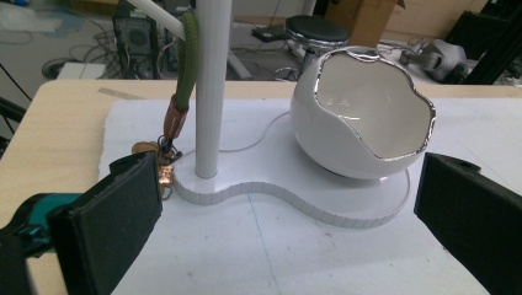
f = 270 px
Question: To tow the white egg-shaped bowl at pixel (x=363, y=116) further from the centre of the photo, which side of it should the rope be tied to, left or right?
Answer: right

Question: To set a cup down right next to the white egg-shaped bowl at pixel (x=363, y=116), which side of the image should it go on, right or left?
Answer: right

